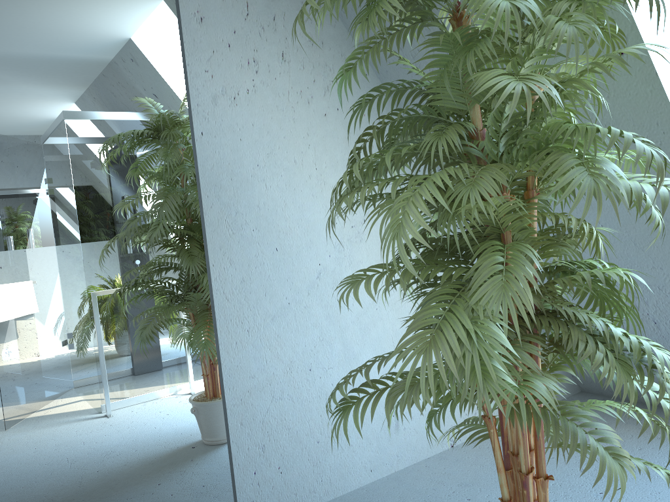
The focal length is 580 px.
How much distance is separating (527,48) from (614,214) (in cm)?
130

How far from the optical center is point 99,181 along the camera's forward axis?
196cm

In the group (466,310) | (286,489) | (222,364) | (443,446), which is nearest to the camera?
(466,310)

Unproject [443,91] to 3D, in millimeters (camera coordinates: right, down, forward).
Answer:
(271, -398, 1443)

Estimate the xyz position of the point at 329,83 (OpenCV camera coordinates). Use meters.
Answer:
(-0.02, -0.71, 2.48)

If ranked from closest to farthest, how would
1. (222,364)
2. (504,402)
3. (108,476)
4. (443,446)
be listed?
(504,402)
(108,476)
(222,364)
(443,446)

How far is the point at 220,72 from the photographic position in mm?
2198

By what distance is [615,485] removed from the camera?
125 cm

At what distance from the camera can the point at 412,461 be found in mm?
2706

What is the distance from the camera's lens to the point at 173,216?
210 centimetres

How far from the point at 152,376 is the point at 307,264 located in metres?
0.75

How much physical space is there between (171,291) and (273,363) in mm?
506

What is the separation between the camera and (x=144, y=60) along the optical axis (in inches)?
80.9

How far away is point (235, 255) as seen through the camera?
2217 millimetres

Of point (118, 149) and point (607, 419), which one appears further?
point (607, 419)

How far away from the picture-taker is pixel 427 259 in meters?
1.43

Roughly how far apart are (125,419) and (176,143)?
99 centimetres

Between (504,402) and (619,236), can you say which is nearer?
(504,402)

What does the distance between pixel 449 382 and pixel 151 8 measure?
165 cm

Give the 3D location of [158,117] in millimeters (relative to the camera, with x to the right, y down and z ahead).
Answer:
(-633, -479, 2076)

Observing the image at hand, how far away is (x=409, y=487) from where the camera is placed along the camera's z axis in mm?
2477

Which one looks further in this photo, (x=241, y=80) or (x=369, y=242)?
(x=369, y=242)

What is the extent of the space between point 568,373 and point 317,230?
75.5 inches
